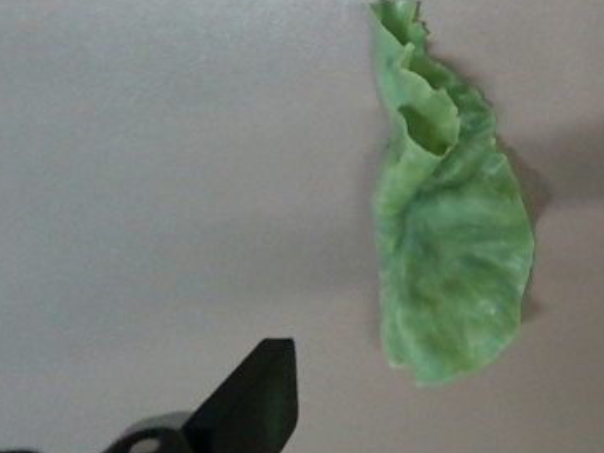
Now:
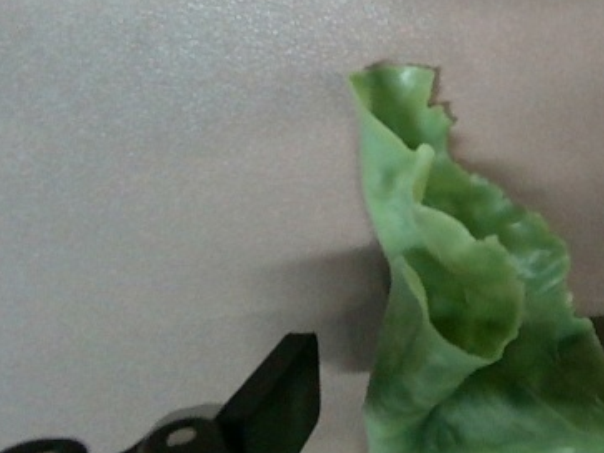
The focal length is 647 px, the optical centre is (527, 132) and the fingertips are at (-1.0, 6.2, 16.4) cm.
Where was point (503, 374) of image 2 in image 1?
[452, 184]
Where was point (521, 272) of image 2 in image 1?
[464, 124]
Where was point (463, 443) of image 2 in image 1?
[429, 229]
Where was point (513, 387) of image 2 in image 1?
[458, 193]
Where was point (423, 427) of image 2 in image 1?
[404, 213]
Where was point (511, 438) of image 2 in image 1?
[458, 231]
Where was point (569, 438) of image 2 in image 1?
[495, 236]
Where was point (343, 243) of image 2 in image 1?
[363, 107]
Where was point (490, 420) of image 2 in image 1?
[445, 217]
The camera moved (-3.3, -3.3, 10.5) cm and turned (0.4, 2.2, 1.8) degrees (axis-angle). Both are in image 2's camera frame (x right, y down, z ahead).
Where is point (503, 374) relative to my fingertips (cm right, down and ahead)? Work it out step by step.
Same point in image 1: (452, 184)
Lens distortion: small
With the camera's turn undone = (452, 184) rotated by (-0.4, -2.2, -1.8) degrees = (428, 192)
Shift in y = 192 - 374 = -182 px
Pixels from centre = 192 - 132 = 60 px
Depth = (focal length * move down - pixels from centre * move ahead) / shift = (647 * (-3.3) - 60 * 10.5) / (-182) = (-2135.1 - 630) / (-182) = -2765.1 / (-182) = 15.2 cm
Right of the camera = (x - centre x) * depth / focal length = (503 - 527) * 15.2 / 647 = -0.6 cm
Down from the camera = (y - centre y) * depth / focal length = (374 - 132) * 15.2 / 647 = 5.7 cm
Offset = (right, down, depth) - fingertips = (-0.6, 5.7, 15.2) - (-1.0, 6.2, 16.4) = (0.4, -0.5, -1.2) cm
Between the fingers? yes
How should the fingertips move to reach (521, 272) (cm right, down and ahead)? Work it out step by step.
Same point in image 1: (464, 124)
Lens distortion: small
With the camera's turn undone = (464, 124) rotated by (-0.4, -2.2, -1.8) degrees = (439, 131)
Shift in y = 131 - 272 = -141 px
Pixels from centre = 131 - 132 = -1 px
Depth = (focal length * move down - pixels from centre * move ahead) / shift = (647 * (-3.3) - (-1) * 10.5) / (-141) = (-2135.1 - (-10.5)) / (-141) = -2124.6 / (-141) = 15.1 cm
Right of the camera = (x - centre x) * depth / focal length = (521 - 527) * 15.1 / 647 = -0.1 cm
Down from the camera = (y - centre y) * depth / focal length = (272 - 132) * 15.1 / 647 = 3.3 cm
Offset = (right, down, depth) - fingertips = (-0.1, 3.3, 15.1) - (-1.0, 6.2, 16.4) = (0.9, -2.9, -1.3) cm
Between the fingers? no
